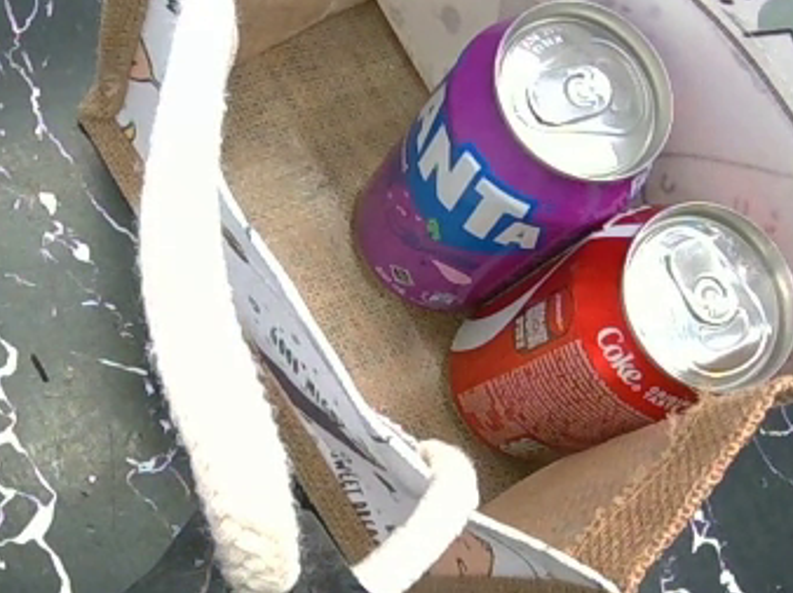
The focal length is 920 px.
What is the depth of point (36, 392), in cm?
31.8
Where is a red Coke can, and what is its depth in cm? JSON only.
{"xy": [629, 322], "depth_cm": 24.1}
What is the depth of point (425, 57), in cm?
35.5
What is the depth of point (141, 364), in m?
0.328
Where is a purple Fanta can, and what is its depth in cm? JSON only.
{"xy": [524, 139], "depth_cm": 24.2}
